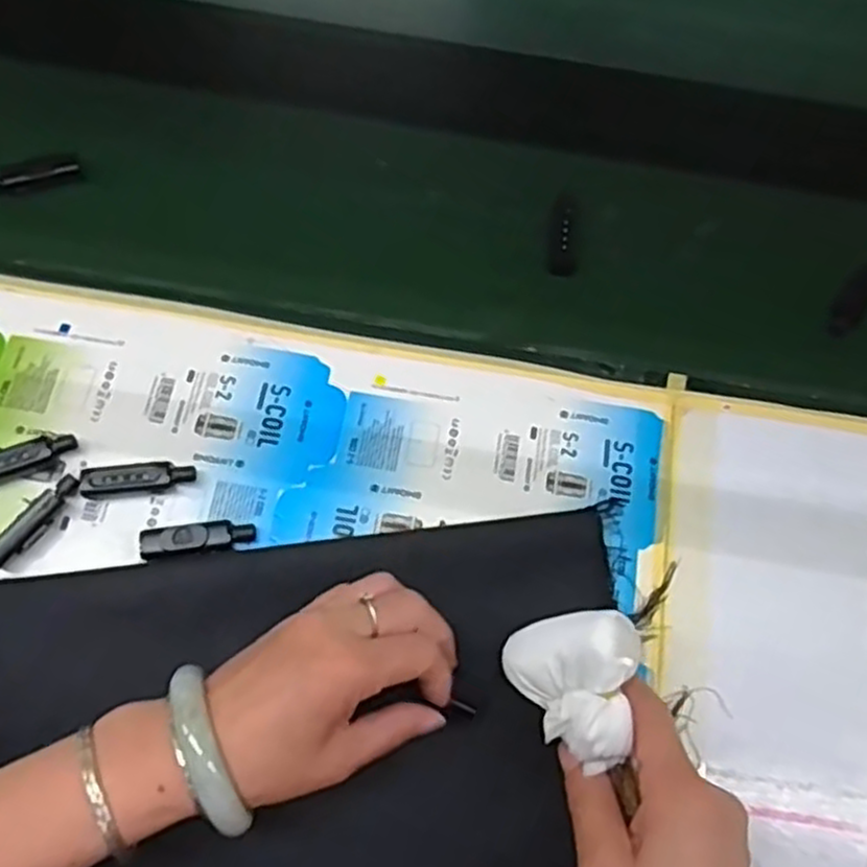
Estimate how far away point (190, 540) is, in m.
0.400
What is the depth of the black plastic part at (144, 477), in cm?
41.3
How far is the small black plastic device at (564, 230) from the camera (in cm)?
49.1
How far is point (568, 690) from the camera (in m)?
0.313
